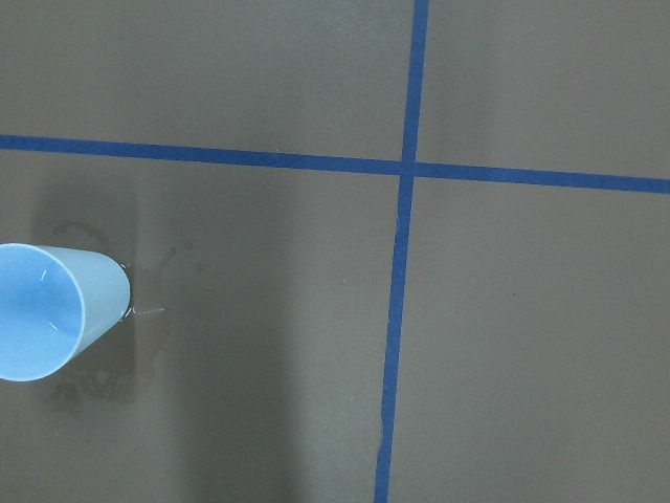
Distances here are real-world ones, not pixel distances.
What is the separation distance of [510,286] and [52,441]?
1.161 feet

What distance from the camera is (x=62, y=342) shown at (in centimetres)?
32.8

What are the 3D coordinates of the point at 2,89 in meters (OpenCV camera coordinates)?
(-0.235, -0.113, 0.340)

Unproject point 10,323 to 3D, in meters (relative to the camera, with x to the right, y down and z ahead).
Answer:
(-0.207, 0.047, 0.307)

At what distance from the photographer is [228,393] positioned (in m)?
0.352

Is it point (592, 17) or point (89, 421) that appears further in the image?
point (89, 421)

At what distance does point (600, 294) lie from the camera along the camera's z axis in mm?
344

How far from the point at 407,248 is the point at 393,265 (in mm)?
16

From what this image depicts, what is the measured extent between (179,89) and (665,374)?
1.319 feet

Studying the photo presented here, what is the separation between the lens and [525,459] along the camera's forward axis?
0.352 m

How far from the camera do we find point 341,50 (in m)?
0.335

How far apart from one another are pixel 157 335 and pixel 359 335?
0.147 meters

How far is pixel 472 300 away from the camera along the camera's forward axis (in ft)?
1.133

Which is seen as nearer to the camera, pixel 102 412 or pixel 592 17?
pixel 592 17

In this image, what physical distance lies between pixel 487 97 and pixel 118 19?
0.262 metres

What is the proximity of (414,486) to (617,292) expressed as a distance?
0.203m

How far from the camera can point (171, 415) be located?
35.4cm

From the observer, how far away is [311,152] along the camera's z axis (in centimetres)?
34.0

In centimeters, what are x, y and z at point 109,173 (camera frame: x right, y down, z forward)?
(-16.1, -5.4, 34.3)

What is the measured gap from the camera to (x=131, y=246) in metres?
0.347
